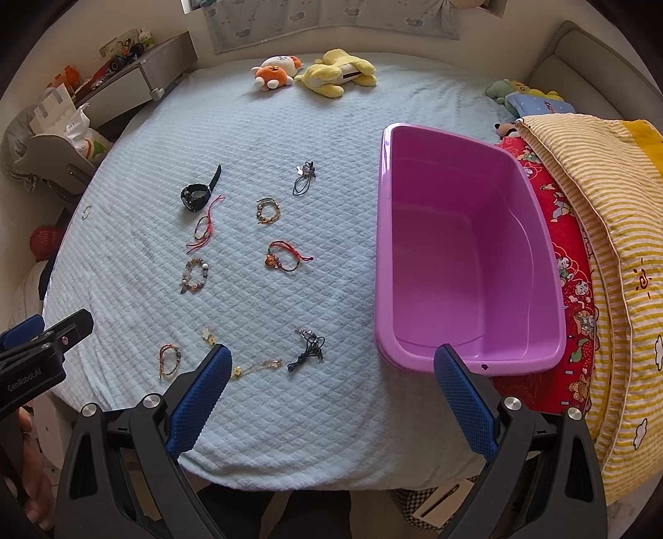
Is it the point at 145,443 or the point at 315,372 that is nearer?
the point at 145,443

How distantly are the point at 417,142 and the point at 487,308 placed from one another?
1.031 feet

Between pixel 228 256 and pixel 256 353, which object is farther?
pixel 228 256

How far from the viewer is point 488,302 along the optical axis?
40.3cm

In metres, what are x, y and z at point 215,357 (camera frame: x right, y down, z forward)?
(-0.053, 0.034, 0.103)

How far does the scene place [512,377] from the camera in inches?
11.15

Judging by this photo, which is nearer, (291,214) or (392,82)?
(291,214)

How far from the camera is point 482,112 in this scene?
0.649 m

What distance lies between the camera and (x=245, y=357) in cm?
39.2

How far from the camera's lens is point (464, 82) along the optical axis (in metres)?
0.726

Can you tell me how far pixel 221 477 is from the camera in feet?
1.030

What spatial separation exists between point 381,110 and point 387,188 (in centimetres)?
52.8

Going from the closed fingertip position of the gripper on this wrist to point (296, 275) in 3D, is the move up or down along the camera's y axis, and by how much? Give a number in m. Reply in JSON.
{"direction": "up", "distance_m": 0.049}

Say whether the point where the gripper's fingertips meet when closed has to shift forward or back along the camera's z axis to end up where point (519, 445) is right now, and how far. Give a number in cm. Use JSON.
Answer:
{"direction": "back", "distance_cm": 7.9}

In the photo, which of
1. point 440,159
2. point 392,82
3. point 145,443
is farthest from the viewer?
point 392,82

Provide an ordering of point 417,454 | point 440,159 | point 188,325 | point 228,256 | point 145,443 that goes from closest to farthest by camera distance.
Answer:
point 145,443, point 417,454, point 440,159, point 188,325, point 228,256

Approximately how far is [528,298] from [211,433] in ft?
1.783

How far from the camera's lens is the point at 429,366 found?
0.690 ft

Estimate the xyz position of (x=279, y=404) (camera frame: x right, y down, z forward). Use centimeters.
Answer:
(-8.5, 19.0, 36.3)

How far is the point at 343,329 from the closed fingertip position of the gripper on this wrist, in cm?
28.0

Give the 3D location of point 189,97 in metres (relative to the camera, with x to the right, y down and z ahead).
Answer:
(-0.580, -0.754, 0.702)

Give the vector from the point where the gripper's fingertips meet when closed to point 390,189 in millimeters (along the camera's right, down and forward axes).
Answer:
(66, -147, 151)

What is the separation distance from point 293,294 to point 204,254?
7.97 inches

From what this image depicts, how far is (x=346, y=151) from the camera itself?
54.6cm

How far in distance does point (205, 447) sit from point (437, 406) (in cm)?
39.4

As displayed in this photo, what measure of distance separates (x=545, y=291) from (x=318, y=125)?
634mm

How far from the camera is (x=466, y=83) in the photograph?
0.726 metres
